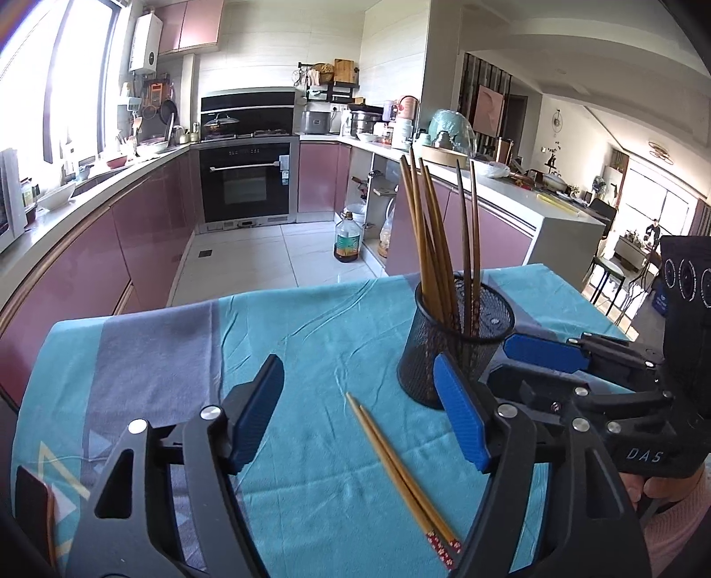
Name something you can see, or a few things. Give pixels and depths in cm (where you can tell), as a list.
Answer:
- teal tablecloth (311,337): 30.7 cm
- oven (247,182): 201.5 cm
- tiled kitchen floor (284,257): 187.9 cm
- black mesh cup (449,346)

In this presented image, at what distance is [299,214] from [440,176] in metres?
1.63

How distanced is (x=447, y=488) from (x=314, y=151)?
232.6 cm

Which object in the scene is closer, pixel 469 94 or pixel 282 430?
pixel 282 430

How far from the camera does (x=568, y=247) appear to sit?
0.75 metres

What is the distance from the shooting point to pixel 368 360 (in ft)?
0.95

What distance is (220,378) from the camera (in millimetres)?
240

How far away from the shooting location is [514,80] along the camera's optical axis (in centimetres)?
268.8

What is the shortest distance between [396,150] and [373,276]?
813 mm

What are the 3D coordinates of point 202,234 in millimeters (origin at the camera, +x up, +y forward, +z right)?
(454, 2074, -1350)

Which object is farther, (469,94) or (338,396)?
(469,94)

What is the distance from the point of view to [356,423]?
0.738ft

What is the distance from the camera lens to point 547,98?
2.89 metres

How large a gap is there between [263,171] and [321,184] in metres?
0.53

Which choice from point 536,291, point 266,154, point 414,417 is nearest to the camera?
point 414,417

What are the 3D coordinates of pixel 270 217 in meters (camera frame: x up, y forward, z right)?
(0.612, 2.270, -0.769)

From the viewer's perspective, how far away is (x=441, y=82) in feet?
4.62

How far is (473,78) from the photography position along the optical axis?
2552 millimetres
